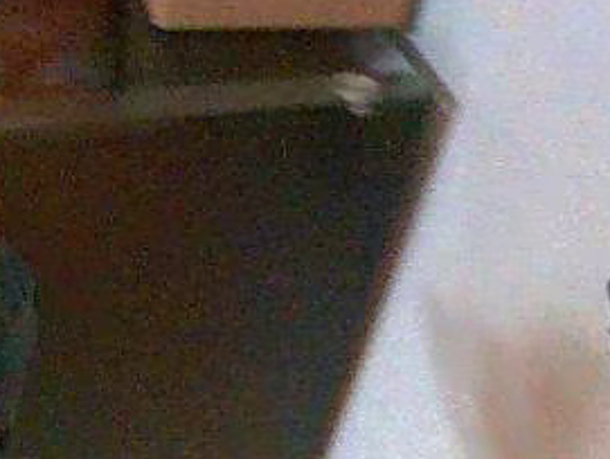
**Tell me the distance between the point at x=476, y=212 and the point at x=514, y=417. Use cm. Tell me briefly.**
Around 12.4 cm, point to point.

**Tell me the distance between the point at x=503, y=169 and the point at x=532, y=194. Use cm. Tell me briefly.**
~3.0 cm

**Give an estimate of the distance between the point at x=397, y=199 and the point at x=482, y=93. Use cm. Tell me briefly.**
Roughly 10.4 cm.

